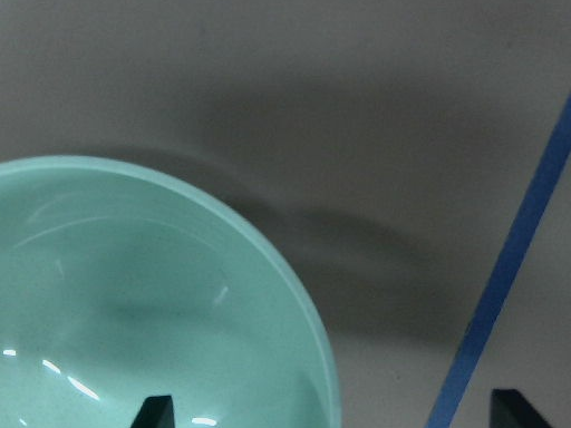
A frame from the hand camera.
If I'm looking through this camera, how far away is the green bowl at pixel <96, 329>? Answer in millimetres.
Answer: I'd say 201 millimetres.
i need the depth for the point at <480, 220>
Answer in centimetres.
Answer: Close to 20.1 centimetres.
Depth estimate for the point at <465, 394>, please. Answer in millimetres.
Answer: About 211 millimetres from the camera.
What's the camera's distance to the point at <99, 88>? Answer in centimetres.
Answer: I'd estimate 19.8 centimetres.
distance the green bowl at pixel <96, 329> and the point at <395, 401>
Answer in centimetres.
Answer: The distance is about 12.4 centimetres.
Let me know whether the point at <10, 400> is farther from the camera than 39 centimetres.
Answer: No
